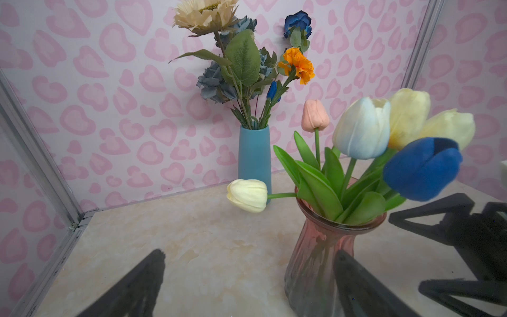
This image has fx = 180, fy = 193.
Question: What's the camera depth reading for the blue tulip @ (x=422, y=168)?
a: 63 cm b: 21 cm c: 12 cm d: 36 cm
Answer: c

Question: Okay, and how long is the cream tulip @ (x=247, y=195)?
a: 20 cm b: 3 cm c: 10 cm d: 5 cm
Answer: d

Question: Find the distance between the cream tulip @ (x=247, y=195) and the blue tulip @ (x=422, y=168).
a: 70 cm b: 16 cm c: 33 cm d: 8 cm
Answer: b

